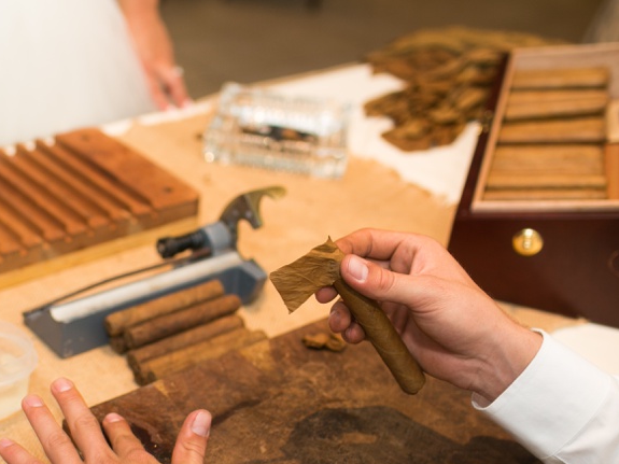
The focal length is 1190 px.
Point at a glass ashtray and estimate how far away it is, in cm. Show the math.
Position in the image: (278, 132)
Edges: (209, 124), (347, 141)
Apparent span = √((347 − 209)² + (141 − 124)²) = 139 px
Physical span ≈ 17.2 cm
Distance = focal length × physical span ÷ apparent span = 1190 × 17.2 ÷ 139 = 147.3 cm
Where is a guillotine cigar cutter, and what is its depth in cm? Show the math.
Position in the image: (167, 277)
Edges: (40, 337), (283, 193)
Apparent span = √((283 − 40)² + (337 − 193)²) = 282 px
Physical span ≈ 27.6 cm
Distance = focal length × physical span ÷ apparent span = 1190 × 27.6 ÷ 282 = 116.5 cm
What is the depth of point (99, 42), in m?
1.54
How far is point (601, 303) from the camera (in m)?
1.17
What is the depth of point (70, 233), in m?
1.23
